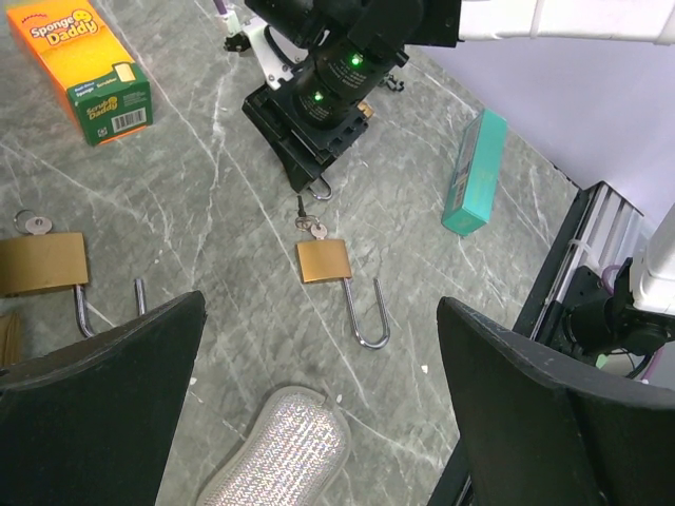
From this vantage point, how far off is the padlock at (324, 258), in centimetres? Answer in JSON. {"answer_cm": 45.0}
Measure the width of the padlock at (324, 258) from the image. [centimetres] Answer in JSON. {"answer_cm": 5.4}
